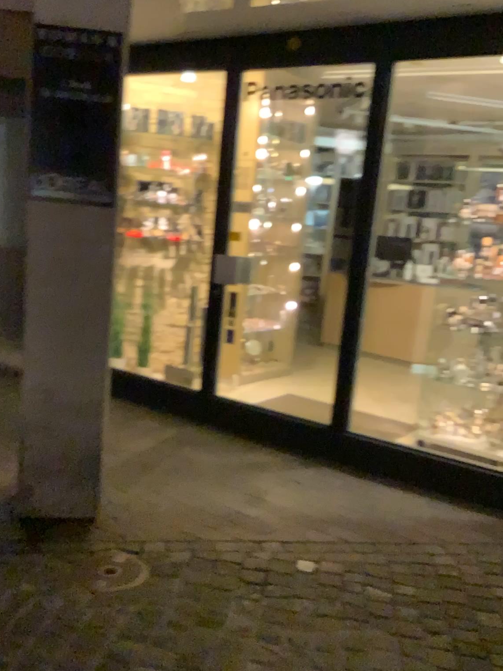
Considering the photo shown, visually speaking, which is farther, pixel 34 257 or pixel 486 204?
pixel 486 204

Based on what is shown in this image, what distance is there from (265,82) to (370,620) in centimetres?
309

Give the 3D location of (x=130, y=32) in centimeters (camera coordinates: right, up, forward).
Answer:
(-73, 181, 425)

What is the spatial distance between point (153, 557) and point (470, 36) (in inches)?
113

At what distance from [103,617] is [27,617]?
0.81 ft

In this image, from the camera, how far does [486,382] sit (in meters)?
4.42

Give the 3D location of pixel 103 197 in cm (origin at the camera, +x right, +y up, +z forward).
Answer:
(-60, 56, 286)

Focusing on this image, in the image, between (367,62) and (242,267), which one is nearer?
(367,62)

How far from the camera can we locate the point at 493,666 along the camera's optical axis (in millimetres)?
2286

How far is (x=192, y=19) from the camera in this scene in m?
3.97

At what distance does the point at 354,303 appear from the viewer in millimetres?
4007

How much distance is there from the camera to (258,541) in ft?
9.75

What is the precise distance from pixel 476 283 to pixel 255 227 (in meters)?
1.41

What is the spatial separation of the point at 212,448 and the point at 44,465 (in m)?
1.24

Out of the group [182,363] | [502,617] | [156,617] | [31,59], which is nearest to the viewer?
[156,617]

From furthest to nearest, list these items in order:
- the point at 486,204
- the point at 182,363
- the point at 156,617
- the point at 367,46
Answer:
the point at 182,363, the point at 486,204, the point at 367,46, the point at 156,617

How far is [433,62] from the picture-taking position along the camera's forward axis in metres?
3.84

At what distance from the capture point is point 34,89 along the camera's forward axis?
277cm

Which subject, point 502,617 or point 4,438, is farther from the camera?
point 4,438

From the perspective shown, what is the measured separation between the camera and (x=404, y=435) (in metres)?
4.12

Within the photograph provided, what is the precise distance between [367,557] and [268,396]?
1.75 meters

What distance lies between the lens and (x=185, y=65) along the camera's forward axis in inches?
174

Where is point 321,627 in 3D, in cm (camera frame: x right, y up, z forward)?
(24, -99, 239)
